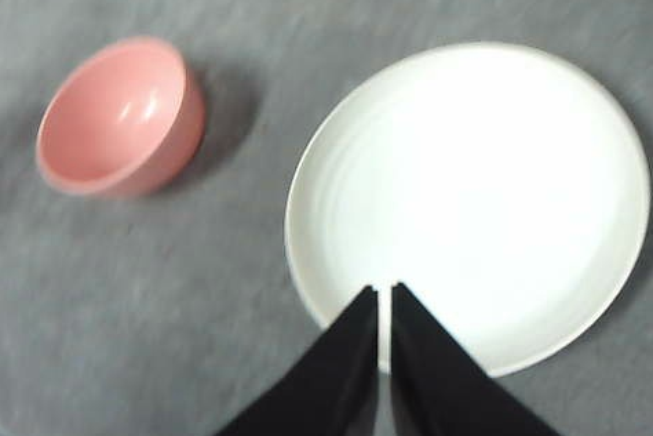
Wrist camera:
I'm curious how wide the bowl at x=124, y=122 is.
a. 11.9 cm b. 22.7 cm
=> a
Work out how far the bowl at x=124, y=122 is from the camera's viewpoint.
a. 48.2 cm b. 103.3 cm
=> a
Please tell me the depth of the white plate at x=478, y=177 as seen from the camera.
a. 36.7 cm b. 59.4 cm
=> a
